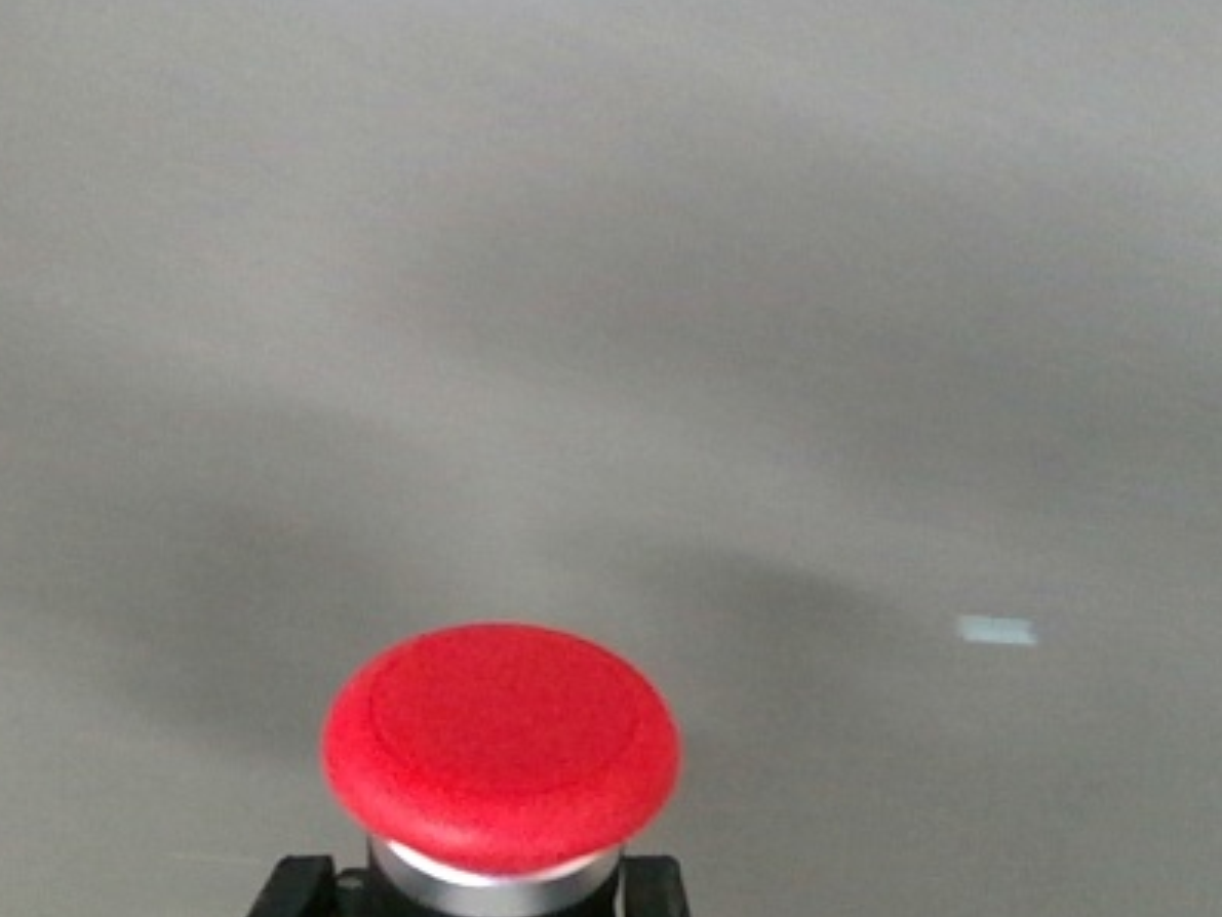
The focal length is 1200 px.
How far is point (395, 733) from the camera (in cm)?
12.7
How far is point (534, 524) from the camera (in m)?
0.221
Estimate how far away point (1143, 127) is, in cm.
17.9
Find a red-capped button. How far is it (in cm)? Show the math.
Position in the image: (506, 749)
Edges: (324, 749), (678, 749)
Apparent size = 678 - 324 = 354 px
Real size ≈ 3.8 cm
Distance = focal length × real size / apparent size = 1200 × 3.8 / 354 = 12.9 cm
